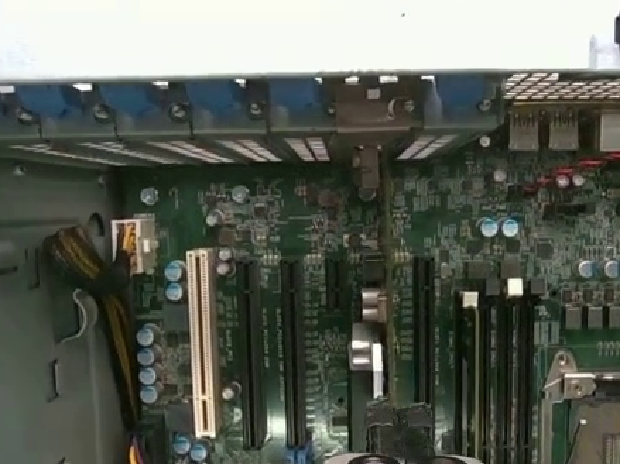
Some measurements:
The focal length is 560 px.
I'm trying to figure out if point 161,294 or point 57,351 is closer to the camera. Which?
Point 57,351
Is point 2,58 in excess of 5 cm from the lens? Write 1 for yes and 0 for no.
1
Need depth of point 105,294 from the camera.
About 21 cm
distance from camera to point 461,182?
About 25 cm
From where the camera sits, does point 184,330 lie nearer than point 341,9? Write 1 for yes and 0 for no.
0
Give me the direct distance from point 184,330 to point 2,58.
About 17 cm
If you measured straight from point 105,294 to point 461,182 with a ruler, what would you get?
About 16 cm
